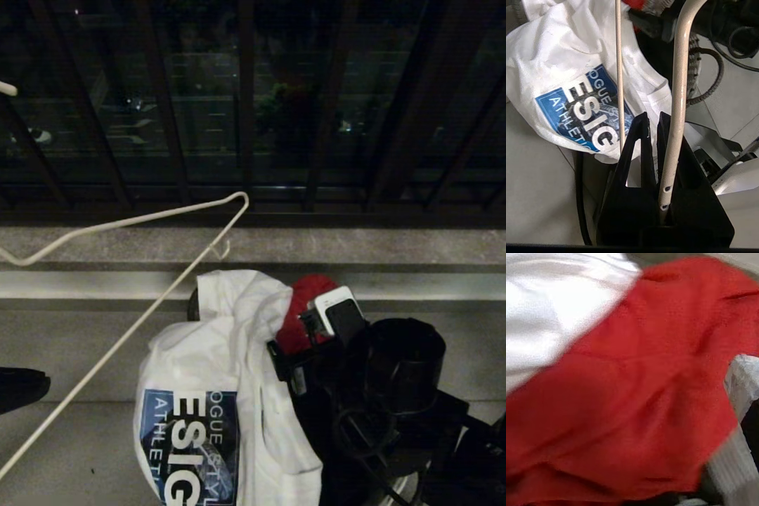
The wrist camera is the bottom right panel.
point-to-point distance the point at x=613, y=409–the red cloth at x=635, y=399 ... 1.1cm
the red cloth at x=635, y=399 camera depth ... 18.1cm
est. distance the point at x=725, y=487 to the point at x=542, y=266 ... 21.5cm
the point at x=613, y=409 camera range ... 17.8cm
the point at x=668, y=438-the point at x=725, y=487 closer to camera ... the point at x=668, y=438
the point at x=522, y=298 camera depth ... 17.1cm
